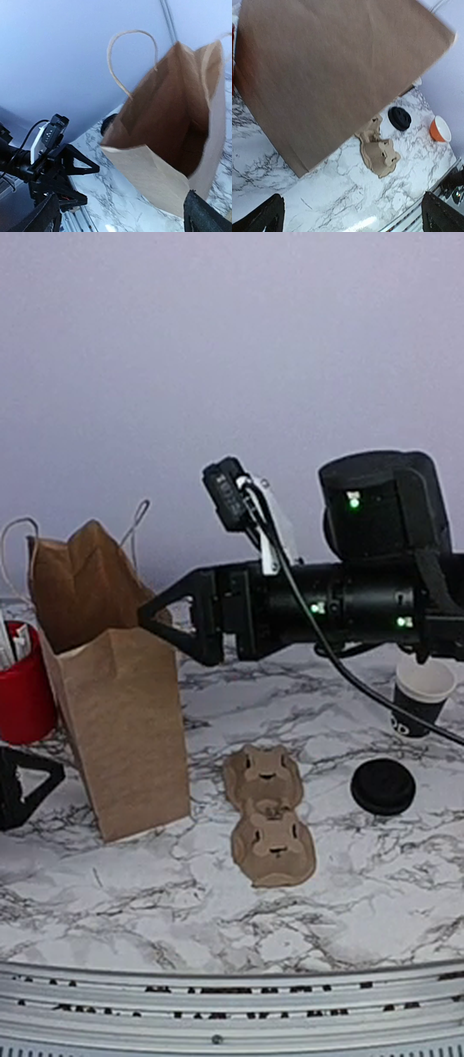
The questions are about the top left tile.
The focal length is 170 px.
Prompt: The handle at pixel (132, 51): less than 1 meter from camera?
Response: yes

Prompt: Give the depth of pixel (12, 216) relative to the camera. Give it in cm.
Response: 55.0 centimeters

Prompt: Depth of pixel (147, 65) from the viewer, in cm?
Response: 77.5 centimeters

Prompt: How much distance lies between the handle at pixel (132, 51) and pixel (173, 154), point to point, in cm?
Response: 47.1 centimeters

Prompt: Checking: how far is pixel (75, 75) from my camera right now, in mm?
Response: 628 millimeters

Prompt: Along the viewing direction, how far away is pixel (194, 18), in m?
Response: 0.582 meters

